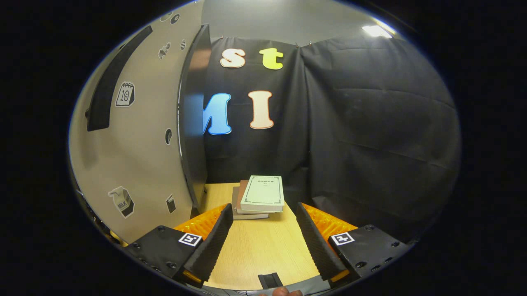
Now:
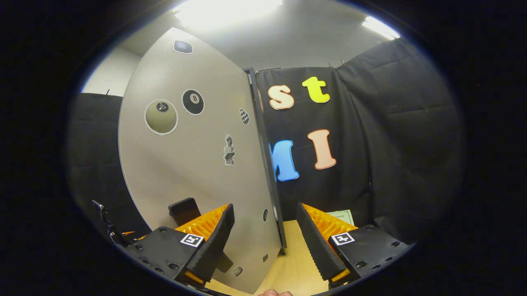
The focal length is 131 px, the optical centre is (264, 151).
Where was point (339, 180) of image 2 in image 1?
[275, 146]
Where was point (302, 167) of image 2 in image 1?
[236, 123]
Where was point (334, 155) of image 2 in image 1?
[272, 117]
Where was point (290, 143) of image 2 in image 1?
[228, 97]
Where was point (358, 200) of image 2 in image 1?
[295, 172]
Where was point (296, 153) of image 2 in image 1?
[232, 107]
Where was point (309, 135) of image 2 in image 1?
[250, 94]
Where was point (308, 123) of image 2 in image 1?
[253, 84]
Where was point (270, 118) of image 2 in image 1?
[214, 72]
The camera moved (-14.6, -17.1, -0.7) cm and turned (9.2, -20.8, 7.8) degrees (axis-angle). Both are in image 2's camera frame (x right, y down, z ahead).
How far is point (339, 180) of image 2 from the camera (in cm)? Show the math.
Same point in image 1: (275, 146)
Lens distortion: too large to triangulate
Estimated depth ≈ 77.1 cm
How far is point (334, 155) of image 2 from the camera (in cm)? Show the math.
Same point in image 1: (272, 117)
Lens distortion: too large to triangulate
Estimated depth ≈ 78.5 cm
